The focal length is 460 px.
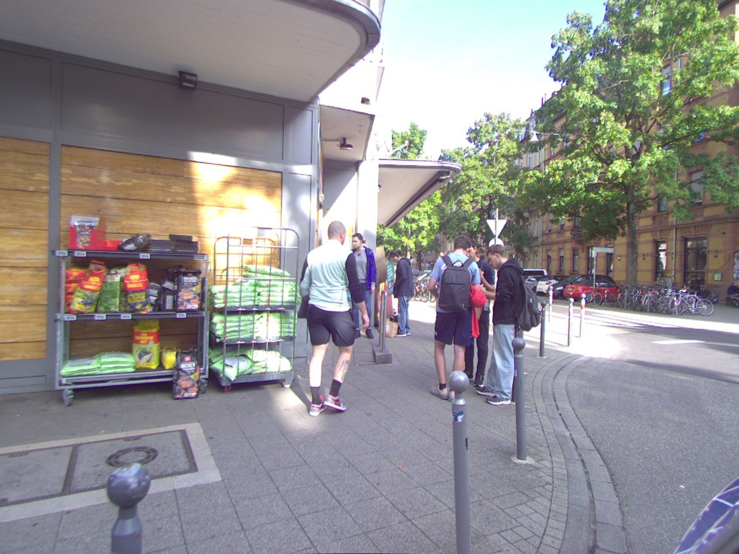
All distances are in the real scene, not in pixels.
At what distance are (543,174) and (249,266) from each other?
77.8ft

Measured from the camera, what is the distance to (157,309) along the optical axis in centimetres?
466

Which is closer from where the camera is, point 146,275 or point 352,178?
point 146,275

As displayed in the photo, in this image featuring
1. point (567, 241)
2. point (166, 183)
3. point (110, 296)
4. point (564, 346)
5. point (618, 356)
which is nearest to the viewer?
point (110, 296)

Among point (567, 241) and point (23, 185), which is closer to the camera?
point (23, 185)

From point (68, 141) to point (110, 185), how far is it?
562 millimetres

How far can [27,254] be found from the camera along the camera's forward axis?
4563 mm

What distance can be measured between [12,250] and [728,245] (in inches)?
1199

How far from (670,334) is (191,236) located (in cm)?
1154

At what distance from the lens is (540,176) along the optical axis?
86.2ft

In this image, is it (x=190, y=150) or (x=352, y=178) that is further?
(x=352, y=178)

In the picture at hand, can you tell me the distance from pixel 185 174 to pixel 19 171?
1.57 m

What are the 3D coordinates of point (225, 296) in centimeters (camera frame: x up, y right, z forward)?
(-19, -150, 473)

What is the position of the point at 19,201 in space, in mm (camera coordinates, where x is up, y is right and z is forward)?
(724, -3503, 4498)

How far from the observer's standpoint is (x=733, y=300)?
24361mm

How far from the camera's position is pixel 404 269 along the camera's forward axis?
923cm

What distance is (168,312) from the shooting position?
4676 millimetres

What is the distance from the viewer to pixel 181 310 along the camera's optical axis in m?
4.73

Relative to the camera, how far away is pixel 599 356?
8.15 meters

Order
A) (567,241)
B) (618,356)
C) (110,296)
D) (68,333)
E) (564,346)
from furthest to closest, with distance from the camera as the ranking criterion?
(567,241) > (564,346) > (618,356) > (68,333) > (110,296)

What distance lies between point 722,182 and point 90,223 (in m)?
23.2

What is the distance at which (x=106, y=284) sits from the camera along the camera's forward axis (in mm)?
4351

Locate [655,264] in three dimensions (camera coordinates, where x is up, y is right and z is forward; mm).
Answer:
(795, 18639, 30325)
